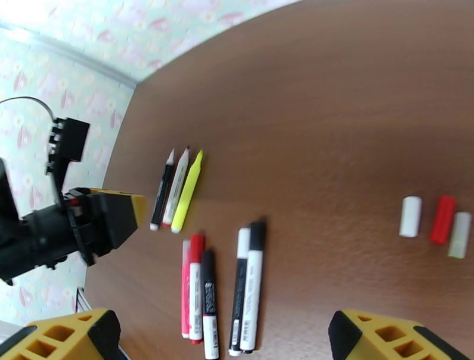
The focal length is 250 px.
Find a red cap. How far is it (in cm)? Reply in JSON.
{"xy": [196, 248], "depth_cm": 31.4}
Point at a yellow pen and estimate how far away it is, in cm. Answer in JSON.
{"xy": [185, 199], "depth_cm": 35.8}
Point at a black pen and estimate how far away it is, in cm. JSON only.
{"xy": [159, 210], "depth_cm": 39.9}
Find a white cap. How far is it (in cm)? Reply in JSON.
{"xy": [412, 203], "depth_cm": 16.1}
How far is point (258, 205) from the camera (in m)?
0.283
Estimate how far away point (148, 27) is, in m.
0.496
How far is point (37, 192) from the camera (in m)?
0.561
